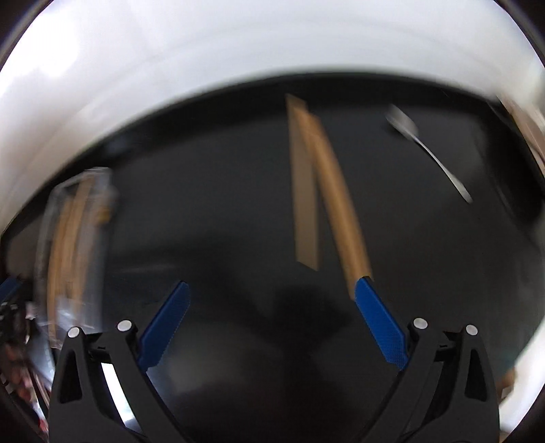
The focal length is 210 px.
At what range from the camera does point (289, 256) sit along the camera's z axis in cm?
17.9

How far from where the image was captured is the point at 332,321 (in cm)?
15.6

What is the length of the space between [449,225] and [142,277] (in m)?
0.34

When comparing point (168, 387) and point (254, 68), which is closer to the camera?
point (168, 387)

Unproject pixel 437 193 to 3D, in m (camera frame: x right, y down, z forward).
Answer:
(0.191, -0.039, 0.182)

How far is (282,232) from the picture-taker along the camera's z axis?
0.19 m

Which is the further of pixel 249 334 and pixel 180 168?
pixel 180 168

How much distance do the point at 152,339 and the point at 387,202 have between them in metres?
0.22

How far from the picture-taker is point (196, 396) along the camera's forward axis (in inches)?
5.47

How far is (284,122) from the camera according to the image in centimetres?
23.4

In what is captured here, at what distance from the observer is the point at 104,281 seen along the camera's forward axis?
0.614 ft

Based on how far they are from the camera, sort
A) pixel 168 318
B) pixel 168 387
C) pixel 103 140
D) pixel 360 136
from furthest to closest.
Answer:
pixel 103 140
pixel 360 136
pixel 168 387
pixel 168 318

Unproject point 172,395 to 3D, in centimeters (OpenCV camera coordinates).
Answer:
(-9.6, 16.5, 13.9)

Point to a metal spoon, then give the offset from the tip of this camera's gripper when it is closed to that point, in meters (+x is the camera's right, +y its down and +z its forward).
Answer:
[429,153], offset (0.203, -0.131, 0.071)

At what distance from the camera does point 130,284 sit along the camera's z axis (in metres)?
0.18

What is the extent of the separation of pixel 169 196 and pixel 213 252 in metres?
0.09

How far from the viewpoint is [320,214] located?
7.43 inches

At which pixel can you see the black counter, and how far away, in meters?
(221,204), 0.203 meters

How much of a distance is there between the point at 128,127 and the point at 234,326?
0.36 meters
